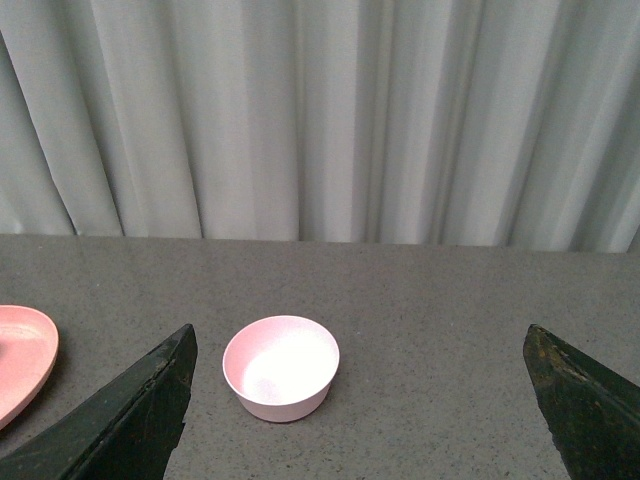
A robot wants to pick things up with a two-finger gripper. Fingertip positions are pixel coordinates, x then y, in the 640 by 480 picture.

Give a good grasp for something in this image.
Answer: [[307, 373], [354, 376]]

